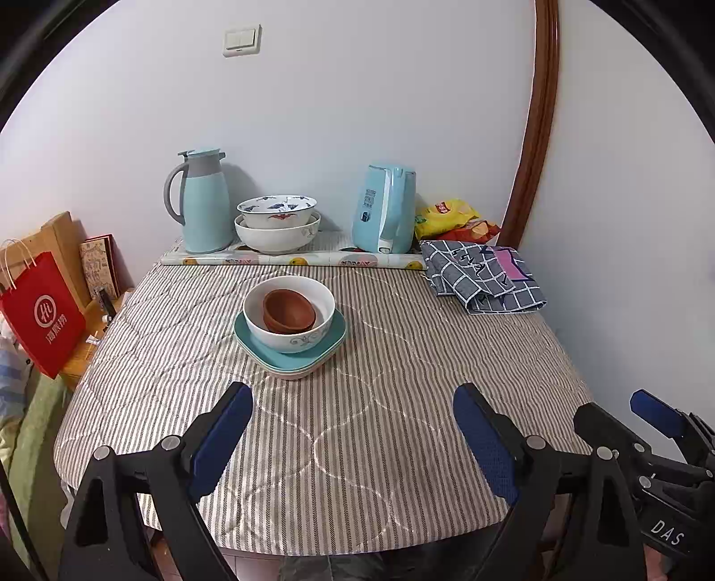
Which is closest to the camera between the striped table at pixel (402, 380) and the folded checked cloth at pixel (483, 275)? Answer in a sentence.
When the striped table at pixel (402, 380) and the folded checked cloth at pixel (483, 275) are compared by distance to the camera, the closer is the striped table.
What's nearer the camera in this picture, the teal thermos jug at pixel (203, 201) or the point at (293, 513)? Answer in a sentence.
The nearer to the camera, of the teal thermos jug at pixel (203, 201) and the point at (293, 513), is the point at (293, 513).
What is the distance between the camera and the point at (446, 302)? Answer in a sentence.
Along the camera's viewing axis, the point at (446, 302) is 523 mm out.
